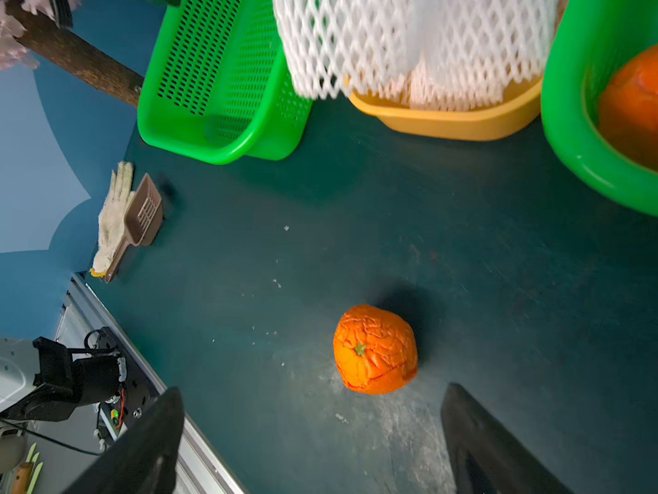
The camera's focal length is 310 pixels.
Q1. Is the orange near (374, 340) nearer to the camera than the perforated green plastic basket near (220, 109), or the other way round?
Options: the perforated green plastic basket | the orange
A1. the orange

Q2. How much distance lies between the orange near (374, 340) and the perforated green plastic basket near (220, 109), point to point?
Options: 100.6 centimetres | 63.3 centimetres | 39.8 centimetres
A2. 39.8 centimetres

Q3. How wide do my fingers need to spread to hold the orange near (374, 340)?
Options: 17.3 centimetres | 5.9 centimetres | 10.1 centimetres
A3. 5.9 centimetres

